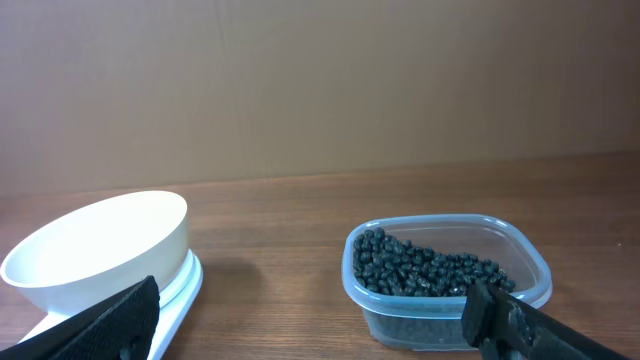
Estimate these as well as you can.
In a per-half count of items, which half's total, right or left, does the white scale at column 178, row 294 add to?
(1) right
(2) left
(2)

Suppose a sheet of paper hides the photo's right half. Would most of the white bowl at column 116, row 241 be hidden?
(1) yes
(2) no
(2)

